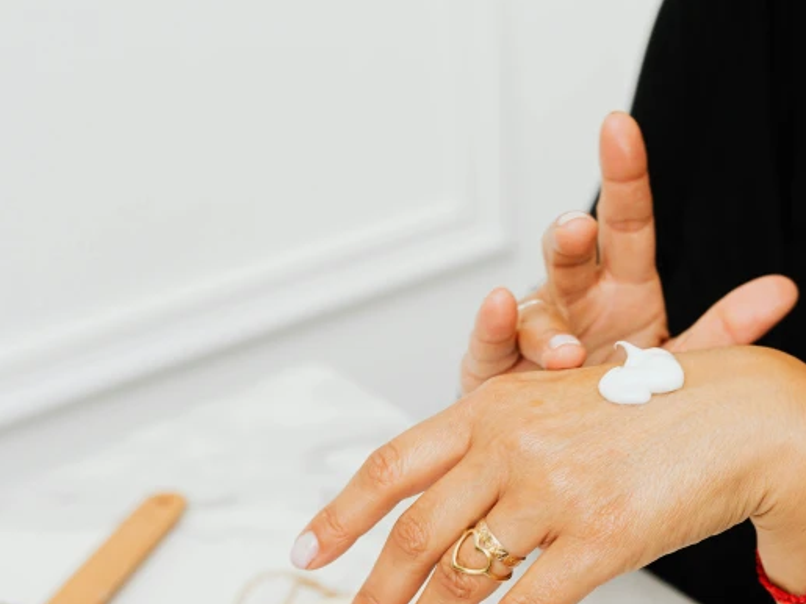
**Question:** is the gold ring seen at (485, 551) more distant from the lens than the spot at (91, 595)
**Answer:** Nope

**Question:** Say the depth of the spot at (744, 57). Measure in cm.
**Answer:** 79.7 centimeters, roughly.

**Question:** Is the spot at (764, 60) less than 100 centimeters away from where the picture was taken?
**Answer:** Yep

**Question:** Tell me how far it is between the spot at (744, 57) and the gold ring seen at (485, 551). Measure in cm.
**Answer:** Looks like 33.0 centimeters.

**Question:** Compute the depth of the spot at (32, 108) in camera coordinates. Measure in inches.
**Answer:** That's 35.5 inches.

